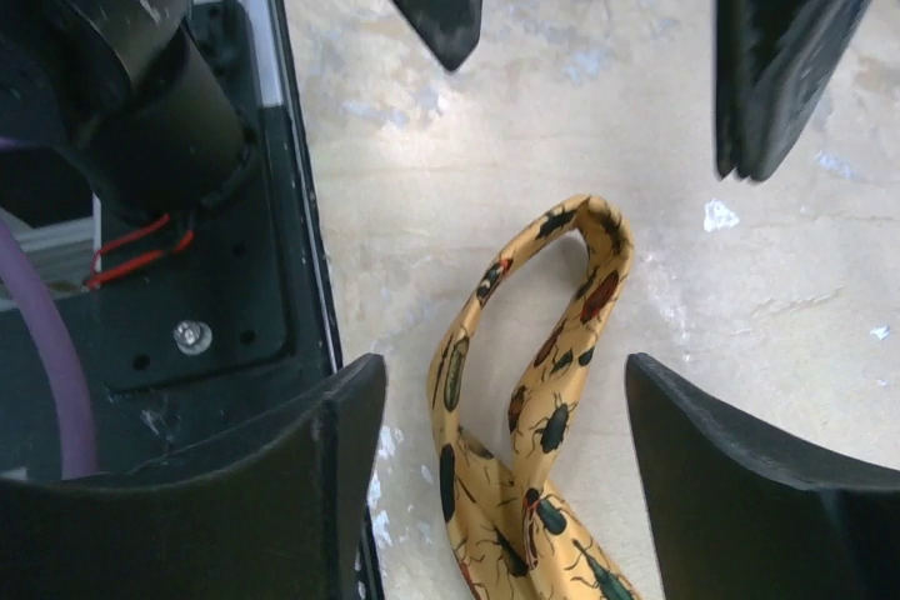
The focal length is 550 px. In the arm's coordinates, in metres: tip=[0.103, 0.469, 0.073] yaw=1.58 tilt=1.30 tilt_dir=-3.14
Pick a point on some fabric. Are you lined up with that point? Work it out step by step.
Fabric: pixel (531, 556)
Going straight down, the gripper lands at: (502, 418)
Gap right in the image ≈ 0.011 m
Gap up in the image ≈ -0.050 m
Image right, in the arm's axes = (cos(yaw), sin(yaw)) = (cos(1.58), sin(1.58)) = (-0.009, 1.000)
Image up, in the arm's axes = (-sin(yaw), cos(yaw)) = (-1.000, -0.009)
Move = gap right × image right + gap up × image up = 0.011 × (-0.009, 1.000) + (-0.050) × (-1.000, -0.009) = (0.050, 0.011) m
Goal = tip + move = (0.103, 0.469) + (0.050, 0.011) = (0.153, 0.480) m
Distance to move = √(0.050² + 0.011²) = 0.051 m
Lined up (within 0.02 m)? 0.051 ≥ 0.02, so no
